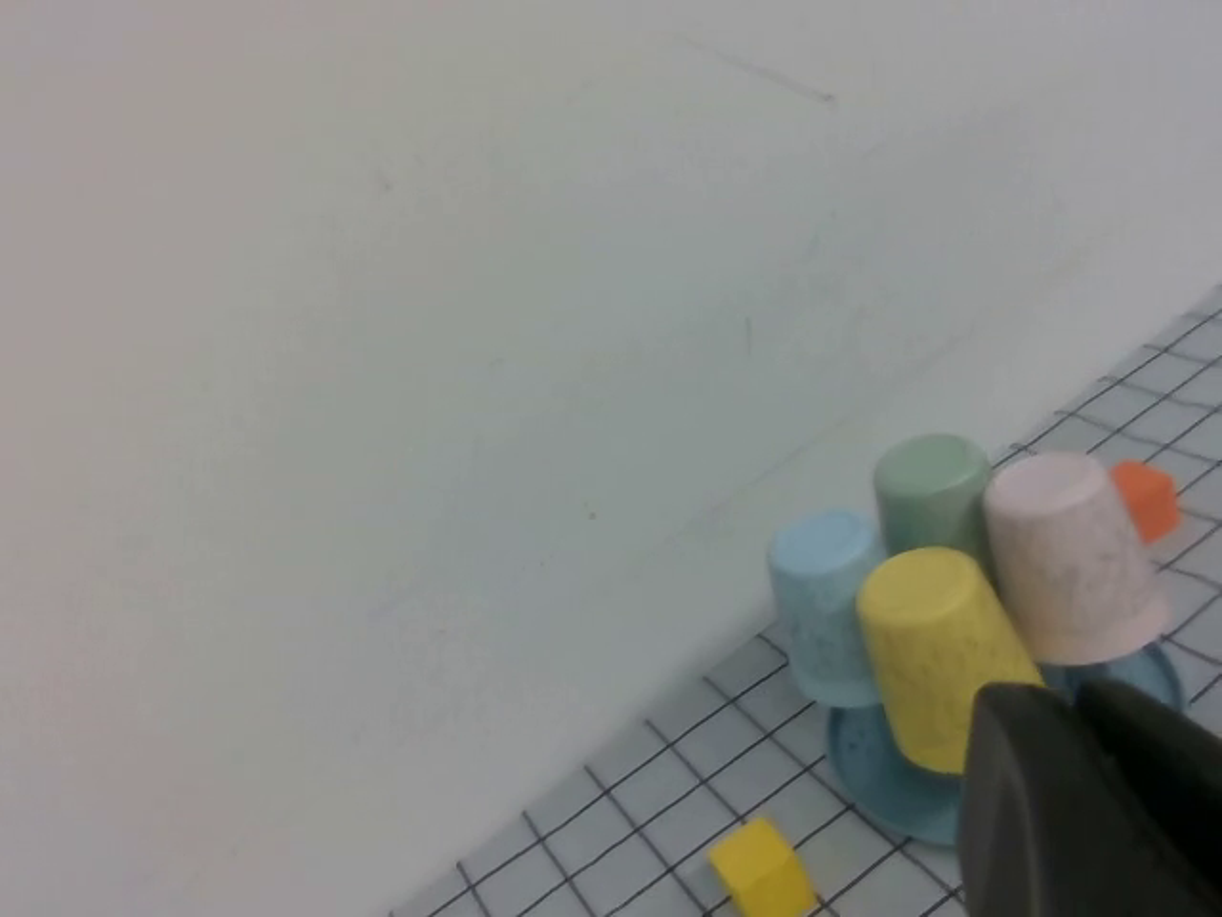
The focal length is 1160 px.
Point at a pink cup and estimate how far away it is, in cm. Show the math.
Position in the image: (1075, 574)
Edges: (1023, 461), (1110, 659)
Size in pixels = √((1110 − 1023)² + (659 − 461)²) = 216 px
Actual size ≈ 10.8 cm
Depth = focal length × actual size / size in pixels = 1160 × 10.8 / 216 = 58.0 cm
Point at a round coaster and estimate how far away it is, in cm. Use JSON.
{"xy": [909, 801], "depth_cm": 64.1}
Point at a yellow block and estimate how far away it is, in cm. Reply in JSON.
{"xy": [766, 879], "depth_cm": 59.8}
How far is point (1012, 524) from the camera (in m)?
0.57
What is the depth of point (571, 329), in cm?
68.5
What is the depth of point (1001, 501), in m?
0.58
